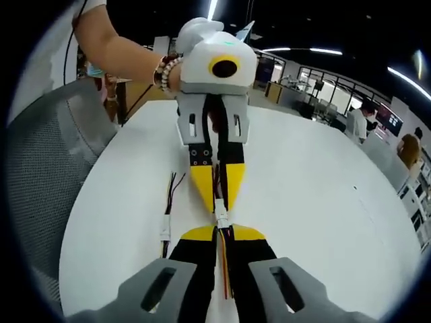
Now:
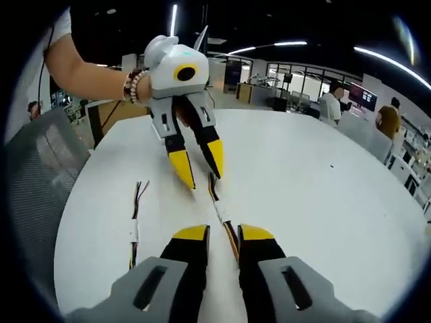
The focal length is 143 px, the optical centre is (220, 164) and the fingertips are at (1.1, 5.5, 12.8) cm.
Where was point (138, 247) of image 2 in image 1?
[169, 246]
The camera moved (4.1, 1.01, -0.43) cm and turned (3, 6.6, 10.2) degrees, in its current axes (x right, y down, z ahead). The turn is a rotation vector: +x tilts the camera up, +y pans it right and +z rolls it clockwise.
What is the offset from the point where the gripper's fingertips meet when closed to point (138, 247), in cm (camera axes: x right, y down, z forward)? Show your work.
Match in image 1: (169, 246)
Lens distortion: too large to triangulate
Estimated depth ~ 11.9 cm
Right of the camera ~ -9.0 cm
Down from the camera ~ 9.2 cm
Offset = (right, down, depth) - fingertips = (-9.0, 9.2, 11.9) - (1.1, 5.5, 12.8) = (-10.1, 3.7, -0.9) cm
Is that point where the fingertips would close? no
